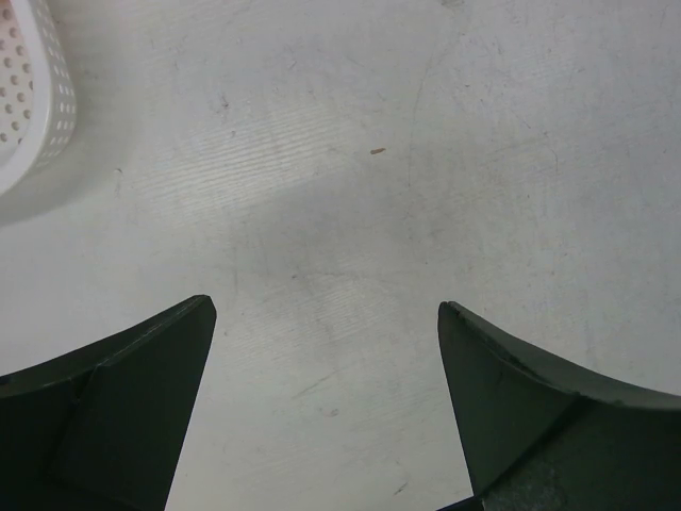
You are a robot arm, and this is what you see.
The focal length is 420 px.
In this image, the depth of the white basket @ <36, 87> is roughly 227 millimetres.
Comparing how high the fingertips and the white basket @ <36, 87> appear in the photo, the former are lower.
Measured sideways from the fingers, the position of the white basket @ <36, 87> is 163 millimetres to the left.
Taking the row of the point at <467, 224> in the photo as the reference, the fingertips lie below it.
